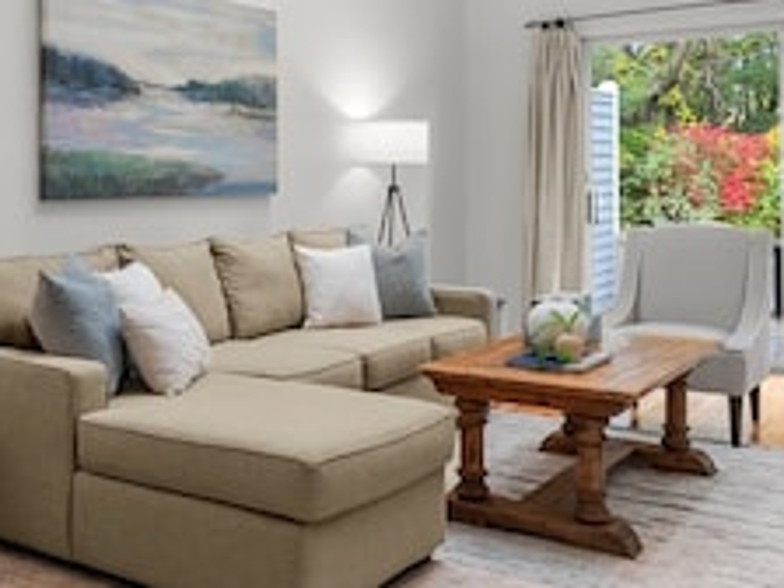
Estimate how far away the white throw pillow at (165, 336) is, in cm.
324.2
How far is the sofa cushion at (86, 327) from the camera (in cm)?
319.5
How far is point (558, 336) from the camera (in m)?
3.487
